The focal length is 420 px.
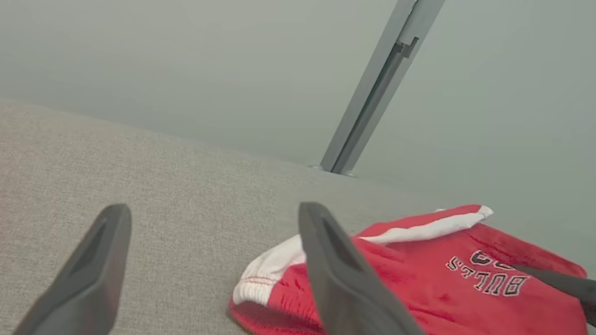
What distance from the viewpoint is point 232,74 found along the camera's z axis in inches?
25.62

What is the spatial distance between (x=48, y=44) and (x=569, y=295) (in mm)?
645

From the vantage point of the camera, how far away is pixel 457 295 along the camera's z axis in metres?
0.299

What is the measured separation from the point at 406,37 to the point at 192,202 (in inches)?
20.38

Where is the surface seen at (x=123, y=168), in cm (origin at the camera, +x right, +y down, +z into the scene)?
(-13.6, 0.2, 31.7)

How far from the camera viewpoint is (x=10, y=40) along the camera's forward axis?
538mm

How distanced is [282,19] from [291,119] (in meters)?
0.165

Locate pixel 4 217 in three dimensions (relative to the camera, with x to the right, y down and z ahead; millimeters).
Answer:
(-169, 30, 222)

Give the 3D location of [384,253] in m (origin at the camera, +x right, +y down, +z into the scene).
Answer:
(0.053, 0.055, 0.284)

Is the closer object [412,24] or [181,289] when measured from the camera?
[181,289]

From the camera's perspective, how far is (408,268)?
0.899ft

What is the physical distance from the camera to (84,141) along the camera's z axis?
1.094 feet

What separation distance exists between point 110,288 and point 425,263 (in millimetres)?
284

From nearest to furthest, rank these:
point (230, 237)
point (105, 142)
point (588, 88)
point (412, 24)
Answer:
1. point (230, 237)
2. point (105, 142)
3. point (412, 24)
4. point (588, 88)

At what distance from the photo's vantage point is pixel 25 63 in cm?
55.9

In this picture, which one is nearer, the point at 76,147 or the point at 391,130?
the point at 76,147

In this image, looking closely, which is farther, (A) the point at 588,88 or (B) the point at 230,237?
(A) the point at 588,88

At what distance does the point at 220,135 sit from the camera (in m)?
0.698

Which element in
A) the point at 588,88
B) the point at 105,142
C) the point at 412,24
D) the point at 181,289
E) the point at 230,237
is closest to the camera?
the point at 181,289

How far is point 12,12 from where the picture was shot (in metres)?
0.521

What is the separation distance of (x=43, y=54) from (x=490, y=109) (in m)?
0.735

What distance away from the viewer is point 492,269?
1.167ft

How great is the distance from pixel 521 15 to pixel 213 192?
2.035ft
